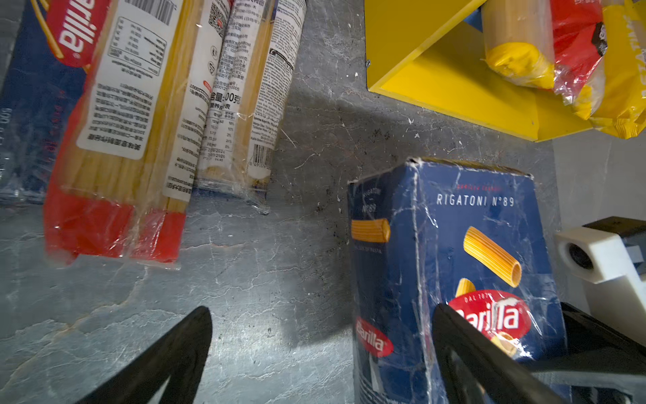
Q1. Question for the scene: gripper goes 9 centimeters ahead in its facing direction — is the spaghetti box at [447, 232] still beyond it? (yes/no)
A1. no

Q2. Please tell me if, in the camera image, the end effector must shift up or down to be aimed at the yellow spaghetti bag at [516, 21].
A2. up

Q3. In the tool frame, what's the up/down move from the current aim to the spaghetti box at [447, 232] in centimetres? Just the number. Count up as positive.
A3. 0.6

